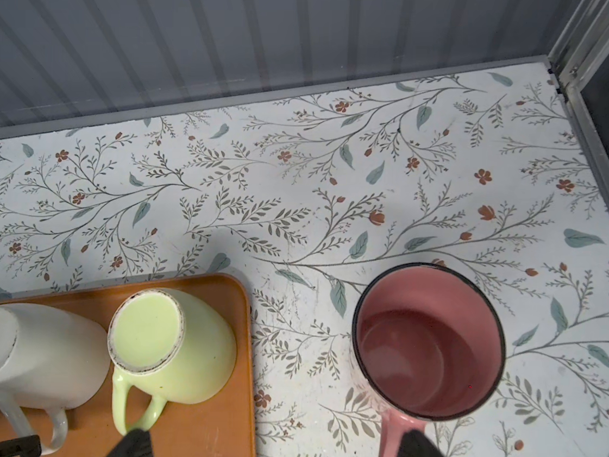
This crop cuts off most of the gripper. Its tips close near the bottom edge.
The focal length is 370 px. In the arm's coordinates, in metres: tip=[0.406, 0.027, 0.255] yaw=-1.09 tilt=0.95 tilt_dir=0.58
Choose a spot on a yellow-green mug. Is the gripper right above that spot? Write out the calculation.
Yellow-green mug: at (172, 340)
Where the gripper would land: (319, 448)
Gap right in the image ≈ -0.094 m
Gap up in the image ≈ 0.062 m
Image right, in the arm's axes = (cos(yaw), sin(yaw)) = (cos(-1.09), sin(-1.09)) = (0.462, -0.887)
Image up, in the arm's axes = (-sin(yaw), cos(yaw)) = (0.887, 0.462)
Move = gap right · image right + gap up · image up = -0.094 · (0.462, -0.887) + 0.062 · (0.887, 0.462) = (0.012, 0.112) m
Goal = tip + move = (0.406, 0.027) + (0.012, 0.112) = (0.418, 0.139) m
Distance to move = √(0.012² + 0.112²) = 0.113 m
Lined up (within 0.02 m)? 0.113 ≥ 0.02, so no
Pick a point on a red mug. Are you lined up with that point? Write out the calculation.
Red mug: at (426, 324)
Where the gripper would land: (319, 448)
Gap right in the image ≈ 0.095 m
Gap up in the image ≈ 0.088 m
Image right, in the arm's axes = (cos(yaw), sin(yaw)) = (cos(-1.09), sin(-1.09)) = (0.462, -0.887)
Image up, in the arm's axes = (-sin(yaw), cos(yaw)) = (0.887, 0.462)
Move = gap right · image right + gap up · image up = 0.095 · (0.462, -0.887) + 0.088 · (0.887, 0.462) = (0.122, -0.044) m
Goal = tip + move = (0.406, 0.027) + (0.122, -0.044) = (0.528, -0.017) m
Distance to move = √(0.122² + (-0.044)²) = 0.130 m
Lined up (within 0.02 m)? 0.130 ≥ 0.02, so no
